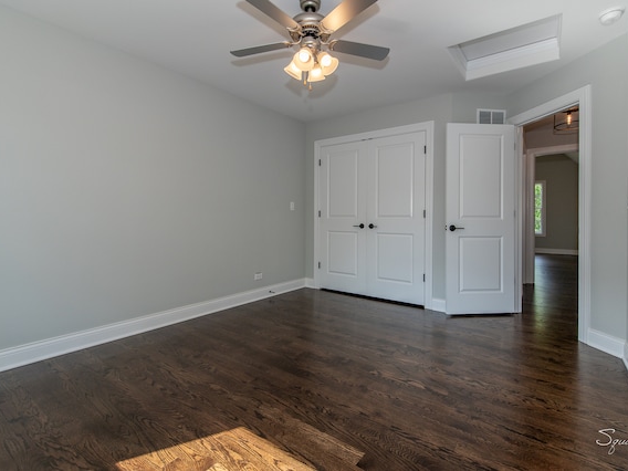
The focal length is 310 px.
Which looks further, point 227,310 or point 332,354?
point 227,310

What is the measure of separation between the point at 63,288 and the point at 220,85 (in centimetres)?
253

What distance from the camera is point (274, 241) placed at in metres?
4.43

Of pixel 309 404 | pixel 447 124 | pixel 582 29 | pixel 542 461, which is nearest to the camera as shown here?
pixel 542 461

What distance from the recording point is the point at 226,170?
3.75 m

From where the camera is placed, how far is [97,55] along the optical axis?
2711 millimetres

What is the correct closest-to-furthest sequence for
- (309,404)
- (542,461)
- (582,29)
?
(542,461) → (309,404) → (582,29)

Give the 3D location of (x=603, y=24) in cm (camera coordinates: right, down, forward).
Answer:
(216, -157, 223)

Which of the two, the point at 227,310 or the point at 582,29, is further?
the point at 227,310

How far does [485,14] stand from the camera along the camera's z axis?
7.20 ft

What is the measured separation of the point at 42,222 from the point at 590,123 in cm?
454

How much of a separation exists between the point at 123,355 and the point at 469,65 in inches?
166

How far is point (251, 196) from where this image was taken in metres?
4.08

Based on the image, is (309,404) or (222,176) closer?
(309,404)

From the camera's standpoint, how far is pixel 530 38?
2.68 meters

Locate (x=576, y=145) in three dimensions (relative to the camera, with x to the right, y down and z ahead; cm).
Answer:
(469, -161, 535)

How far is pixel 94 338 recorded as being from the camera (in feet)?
8.92

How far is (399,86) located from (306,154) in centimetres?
186

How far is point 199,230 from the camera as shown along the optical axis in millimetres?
3494

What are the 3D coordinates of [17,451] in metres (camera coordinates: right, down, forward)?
(-1.41, 1.03, 1.52)

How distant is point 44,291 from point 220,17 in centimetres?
249

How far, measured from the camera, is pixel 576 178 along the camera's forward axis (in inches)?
337

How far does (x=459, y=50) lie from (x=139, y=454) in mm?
3832
